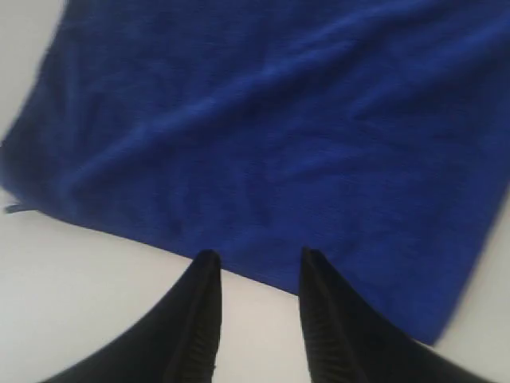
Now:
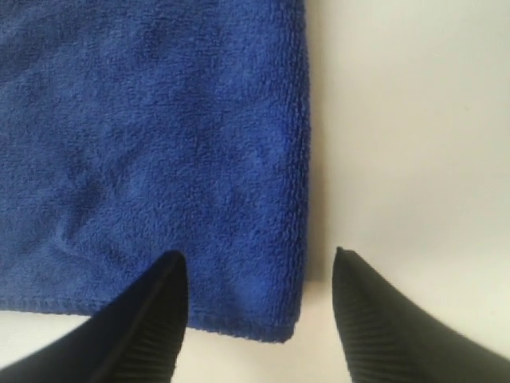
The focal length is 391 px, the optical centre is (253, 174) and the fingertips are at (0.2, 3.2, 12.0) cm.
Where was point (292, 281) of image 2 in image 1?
[443, 321]
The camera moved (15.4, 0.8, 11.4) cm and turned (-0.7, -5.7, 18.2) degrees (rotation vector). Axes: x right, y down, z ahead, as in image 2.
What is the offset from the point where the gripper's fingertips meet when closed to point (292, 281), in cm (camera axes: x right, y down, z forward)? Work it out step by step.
Match in image 1: (443, 321)
Lens distortion: small
Corrected for the turn = (443, 321) rotated by (0.7, 5.7, -18.2) degrees = (531, 248)
Shift in x = 531 - 292 = 239 px
Pixels from centre = 531 - 253 = 278 px
Depth = (focal length * move right - pixels from centre * move ahead) / shift = (391 * 15.4 - 278 * 11.4) / 239 = (6021.4 - 3169.2) / 239 = 2852.2 / 239 = 11.9 cm
Right of the camera = (x - centre x) * depth / focal length = (292 - 253) * 11.9 / 391 = 1.2 cm
Down from the camera = (y - centre y) * depth / focal length = (281 - 174) * 11.9 / 391 = 3.3 cm
Offset = (right, down, depth) - fingertips = (1.2, 3.3, 11.9) - (0.2, 3.2, 12.0) = (1.0, 0.1, -0.1) cm
Between the fingers? yes
